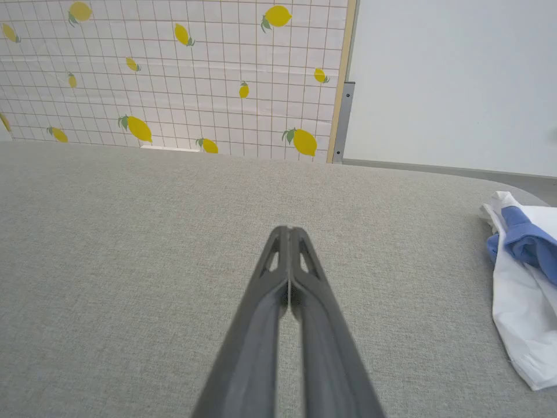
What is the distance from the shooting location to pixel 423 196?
0.389 metres

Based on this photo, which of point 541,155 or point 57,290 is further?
point 541,155

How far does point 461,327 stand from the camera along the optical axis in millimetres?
222

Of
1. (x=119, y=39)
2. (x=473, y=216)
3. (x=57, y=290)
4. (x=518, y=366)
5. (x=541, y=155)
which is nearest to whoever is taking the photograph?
(x=518, y=366)

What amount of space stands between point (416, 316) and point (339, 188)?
0.201 meters

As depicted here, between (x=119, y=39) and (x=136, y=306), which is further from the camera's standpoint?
(x=119, y=39)

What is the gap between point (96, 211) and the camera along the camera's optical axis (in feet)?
1.057

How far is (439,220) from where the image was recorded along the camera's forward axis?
1.114 ft

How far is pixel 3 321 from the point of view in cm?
21.6

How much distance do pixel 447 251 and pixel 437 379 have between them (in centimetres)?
14.3

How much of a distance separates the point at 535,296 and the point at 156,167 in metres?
0.461

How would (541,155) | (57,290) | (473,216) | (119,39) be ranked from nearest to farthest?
(57,290)
(473,216)
(119,39)
(541,155)

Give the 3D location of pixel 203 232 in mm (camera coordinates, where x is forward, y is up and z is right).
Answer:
(299, -25, -78)

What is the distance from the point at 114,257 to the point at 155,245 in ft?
0.124

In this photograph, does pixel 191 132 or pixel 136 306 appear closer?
pixel 136 306

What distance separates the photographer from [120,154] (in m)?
0.469

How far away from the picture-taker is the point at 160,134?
3.332 ft

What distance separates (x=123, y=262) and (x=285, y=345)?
16.6 cm

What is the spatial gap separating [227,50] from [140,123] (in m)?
0.407

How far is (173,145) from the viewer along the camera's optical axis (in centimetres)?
103.2

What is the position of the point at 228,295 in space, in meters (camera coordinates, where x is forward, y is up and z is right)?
(0.239, -0.073, -0.041)

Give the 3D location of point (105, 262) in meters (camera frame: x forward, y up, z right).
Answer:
(0.262, -0.050, -0.159)

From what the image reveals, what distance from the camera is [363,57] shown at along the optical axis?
0.920m
